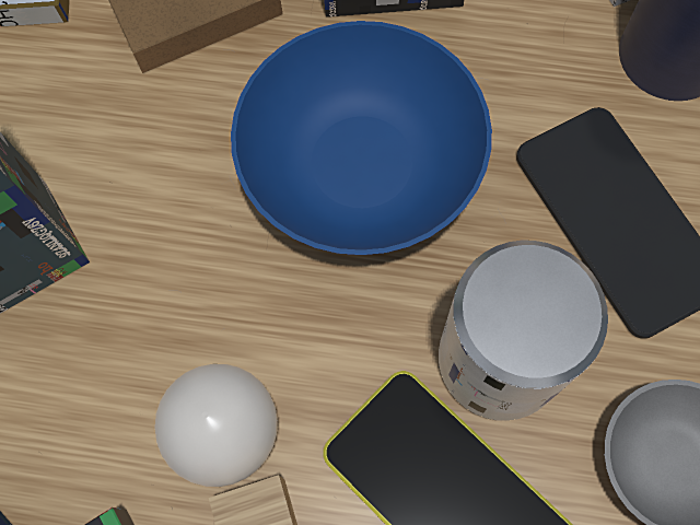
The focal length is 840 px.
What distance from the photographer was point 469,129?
0.524m

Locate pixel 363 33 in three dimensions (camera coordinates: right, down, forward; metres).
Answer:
(0.009, -0.146, 0.538)

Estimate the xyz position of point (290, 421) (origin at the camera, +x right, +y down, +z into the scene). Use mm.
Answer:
(-35, 94, 497)

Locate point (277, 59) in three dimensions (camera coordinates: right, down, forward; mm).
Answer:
(-46, -128, 529)

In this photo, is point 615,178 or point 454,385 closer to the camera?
point 454,385

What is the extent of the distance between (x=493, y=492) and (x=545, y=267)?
0.143 m

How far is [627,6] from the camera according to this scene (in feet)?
1.917

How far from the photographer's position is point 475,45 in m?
0.577

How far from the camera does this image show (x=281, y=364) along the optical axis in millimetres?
508

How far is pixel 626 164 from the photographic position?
0.536 metres

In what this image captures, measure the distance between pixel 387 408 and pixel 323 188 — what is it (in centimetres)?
14.7

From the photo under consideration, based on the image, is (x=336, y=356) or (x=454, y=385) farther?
(x=336, y=356)

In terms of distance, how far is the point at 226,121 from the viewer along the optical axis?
1.848ft

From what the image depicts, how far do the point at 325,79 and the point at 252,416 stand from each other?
232 mm

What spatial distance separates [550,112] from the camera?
22.01 inches

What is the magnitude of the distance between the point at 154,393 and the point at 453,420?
0.585 ft

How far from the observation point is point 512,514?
1.536ft

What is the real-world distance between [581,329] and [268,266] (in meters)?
0.210

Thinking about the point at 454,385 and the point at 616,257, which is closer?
the point at 454,385

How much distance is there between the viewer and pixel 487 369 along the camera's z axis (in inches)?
15.57

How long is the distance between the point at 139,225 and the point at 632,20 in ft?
1.130
